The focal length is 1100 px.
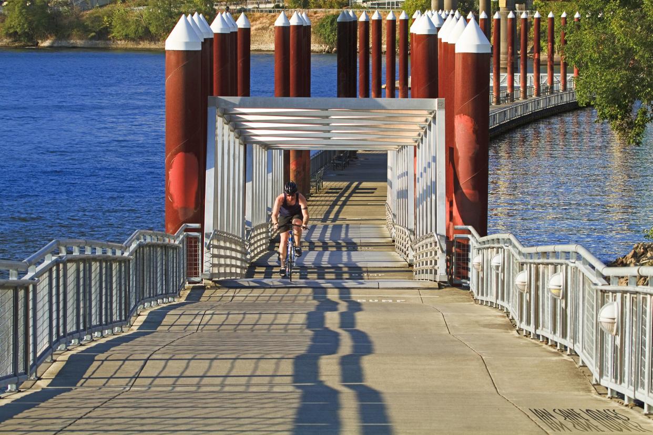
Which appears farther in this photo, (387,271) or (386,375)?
(387,271)

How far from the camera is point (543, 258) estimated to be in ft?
34.2

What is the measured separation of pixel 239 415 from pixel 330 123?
12670 millimetres

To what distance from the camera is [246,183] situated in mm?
23969

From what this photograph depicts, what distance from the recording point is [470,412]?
6.82 meters

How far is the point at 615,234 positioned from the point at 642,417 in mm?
26652

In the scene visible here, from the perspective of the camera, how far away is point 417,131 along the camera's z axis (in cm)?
2034

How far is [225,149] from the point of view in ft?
62.8

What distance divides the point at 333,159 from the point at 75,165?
693 inches

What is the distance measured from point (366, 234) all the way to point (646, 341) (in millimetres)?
20406

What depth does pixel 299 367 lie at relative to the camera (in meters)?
8.45

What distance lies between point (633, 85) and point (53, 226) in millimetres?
20050

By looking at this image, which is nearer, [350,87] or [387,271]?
[387,271]

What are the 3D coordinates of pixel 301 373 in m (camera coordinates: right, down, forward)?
(-0.19, 1.16, 8.23)

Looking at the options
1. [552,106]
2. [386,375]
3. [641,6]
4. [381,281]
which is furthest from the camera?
[552,106]

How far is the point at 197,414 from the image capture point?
6.61 m

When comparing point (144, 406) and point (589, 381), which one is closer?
point (144, 406)

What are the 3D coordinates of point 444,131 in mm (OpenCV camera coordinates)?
(1818, -1338, 17062)

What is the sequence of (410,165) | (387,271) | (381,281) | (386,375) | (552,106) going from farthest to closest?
(552,106) > (410,165) > (387,271) > (381,281) > (386,375)

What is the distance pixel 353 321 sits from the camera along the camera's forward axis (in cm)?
1176

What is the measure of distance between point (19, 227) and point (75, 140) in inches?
1057

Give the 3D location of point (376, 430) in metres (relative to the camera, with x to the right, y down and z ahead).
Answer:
(0.28, 1.20, 6.25)

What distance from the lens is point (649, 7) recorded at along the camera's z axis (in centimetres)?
2723
